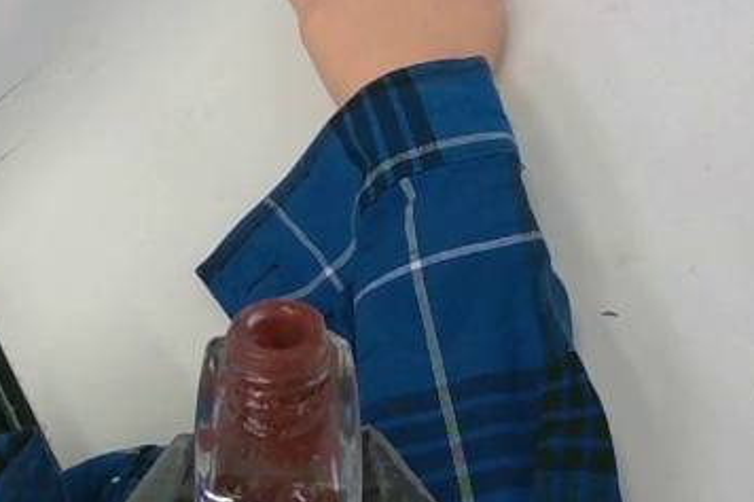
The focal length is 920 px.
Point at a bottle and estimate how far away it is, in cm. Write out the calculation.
Pixel: (276, 437)
Endpoints: (195, 474), (358, 474)
Span in the image = 358 - 195 = 163 px
Real span: about 2.0 cm
Distance = focal length * real span / span in the image = 920 * 2.0 / 163 = 11.3 cm
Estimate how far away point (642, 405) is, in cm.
31.3
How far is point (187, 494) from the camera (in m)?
0.113
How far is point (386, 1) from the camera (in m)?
0.379
